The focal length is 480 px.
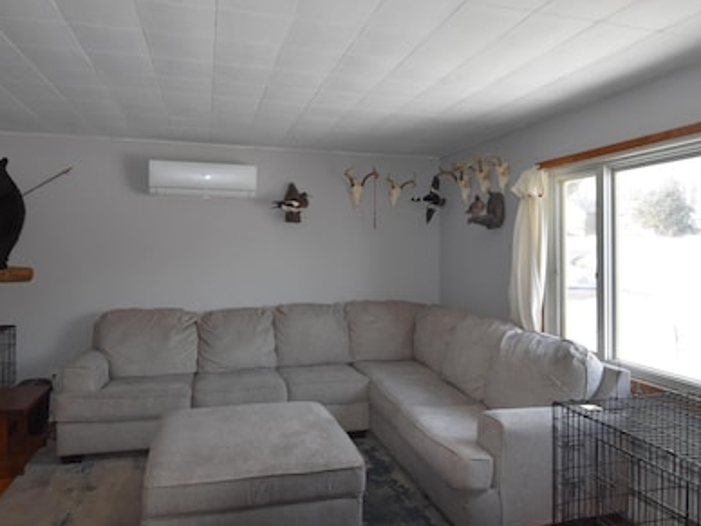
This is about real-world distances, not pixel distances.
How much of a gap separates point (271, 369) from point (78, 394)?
1356mm

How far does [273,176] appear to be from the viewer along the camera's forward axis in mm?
4327

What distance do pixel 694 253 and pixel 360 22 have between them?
2.05m

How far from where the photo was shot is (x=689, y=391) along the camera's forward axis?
2.48 metres

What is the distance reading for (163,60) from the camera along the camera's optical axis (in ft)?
7.52

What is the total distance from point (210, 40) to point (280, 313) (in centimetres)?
249

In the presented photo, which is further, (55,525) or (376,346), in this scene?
(376,346)

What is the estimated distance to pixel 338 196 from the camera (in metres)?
4.50

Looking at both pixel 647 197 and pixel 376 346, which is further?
pixel 376 346

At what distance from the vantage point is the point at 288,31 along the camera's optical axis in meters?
1.97

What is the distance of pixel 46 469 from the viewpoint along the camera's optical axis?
303 centimetres

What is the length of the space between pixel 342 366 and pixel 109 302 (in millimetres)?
1996

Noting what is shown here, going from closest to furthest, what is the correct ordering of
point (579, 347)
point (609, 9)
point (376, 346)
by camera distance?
1. point (609, 9)
2. point (579, 347)
3. point (376, 346)

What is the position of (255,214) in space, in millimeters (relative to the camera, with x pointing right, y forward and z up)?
(-855, 4299, 445)

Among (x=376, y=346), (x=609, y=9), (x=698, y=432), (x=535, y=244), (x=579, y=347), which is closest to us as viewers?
(x=609, y=9)

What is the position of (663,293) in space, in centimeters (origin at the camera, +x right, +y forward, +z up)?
(171, 269, -16)

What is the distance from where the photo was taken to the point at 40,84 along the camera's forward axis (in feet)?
8.59

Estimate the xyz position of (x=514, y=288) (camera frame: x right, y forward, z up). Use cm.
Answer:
(114, 344, -17)

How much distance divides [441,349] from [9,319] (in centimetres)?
339

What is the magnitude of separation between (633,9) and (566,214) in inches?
67.8

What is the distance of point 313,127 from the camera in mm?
3600

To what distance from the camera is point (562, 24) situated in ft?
6.28

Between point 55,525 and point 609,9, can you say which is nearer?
point 609,9
